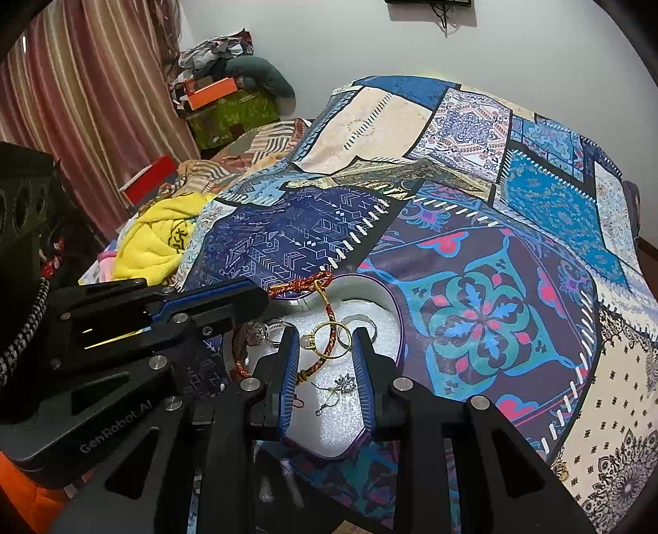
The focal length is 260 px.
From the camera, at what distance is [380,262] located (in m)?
0.18

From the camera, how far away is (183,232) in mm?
394

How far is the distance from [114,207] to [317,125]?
1524mm

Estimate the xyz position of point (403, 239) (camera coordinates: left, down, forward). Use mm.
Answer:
(-56, -21, 188)

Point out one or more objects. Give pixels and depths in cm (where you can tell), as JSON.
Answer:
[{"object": "silver ring", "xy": [263, 330]}, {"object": "patchwork bedspread", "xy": [487, 322], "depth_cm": 13.7}, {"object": "yellow blanket", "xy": [159, 243], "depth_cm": 38.0}, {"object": "small silver charm", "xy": [342, 384], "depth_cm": 11.6}, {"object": "white foam-lined jewelry tray", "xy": [350, 418], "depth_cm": 10.2}, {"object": "red-and-gold braided bracelet", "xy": [333, 333]}]

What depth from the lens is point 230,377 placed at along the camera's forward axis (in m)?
0.13

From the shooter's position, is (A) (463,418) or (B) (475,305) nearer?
(A) (463,418)

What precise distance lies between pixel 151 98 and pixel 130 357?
1.91 meters

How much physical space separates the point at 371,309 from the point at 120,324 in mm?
135

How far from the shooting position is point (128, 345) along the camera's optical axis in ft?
0.23

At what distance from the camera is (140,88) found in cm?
102.1

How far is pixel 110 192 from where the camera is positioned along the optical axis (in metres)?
1.13

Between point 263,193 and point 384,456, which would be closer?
point 384,456

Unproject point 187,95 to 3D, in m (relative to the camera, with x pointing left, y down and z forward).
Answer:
(0.846, -1.056, 1.127)

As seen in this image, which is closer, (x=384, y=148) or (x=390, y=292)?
(x=390, y=292)

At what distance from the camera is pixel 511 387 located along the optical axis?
0.11m

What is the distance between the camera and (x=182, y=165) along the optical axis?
0.84 m

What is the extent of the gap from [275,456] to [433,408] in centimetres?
10.1
